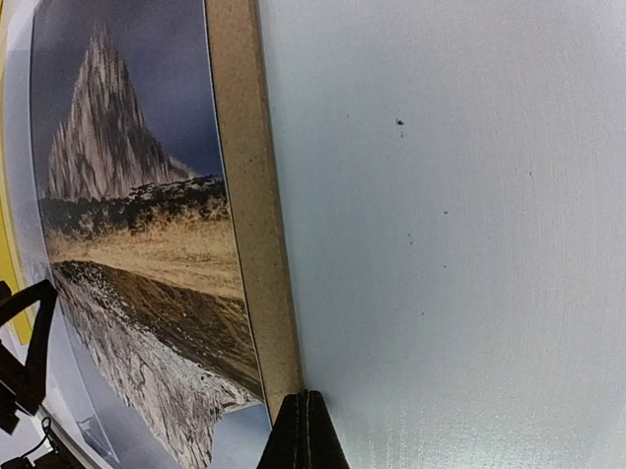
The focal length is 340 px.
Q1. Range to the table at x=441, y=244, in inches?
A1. 2.6 in

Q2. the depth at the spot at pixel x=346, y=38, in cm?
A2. 6.6 cm

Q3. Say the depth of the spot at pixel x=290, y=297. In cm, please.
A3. 8.7 cm

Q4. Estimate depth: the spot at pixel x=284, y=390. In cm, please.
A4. 9.3 cm

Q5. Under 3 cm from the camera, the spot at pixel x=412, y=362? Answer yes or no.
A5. No

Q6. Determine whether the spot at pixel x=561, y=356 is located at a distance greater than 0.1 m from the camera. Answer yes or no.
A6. No

